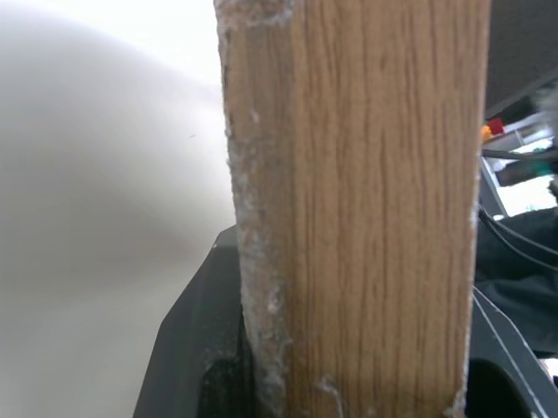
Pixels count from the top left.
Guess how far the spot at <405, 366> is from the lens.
0.060 m
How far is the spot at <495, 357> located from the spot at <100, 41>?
0.181 m
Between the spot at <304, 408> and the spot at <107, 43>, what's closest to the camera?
The spot at <304, 408>
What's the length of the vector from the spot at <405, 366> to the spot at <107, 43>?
0.176 m
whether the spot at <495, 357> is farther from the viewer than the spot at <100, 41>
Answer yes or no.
No
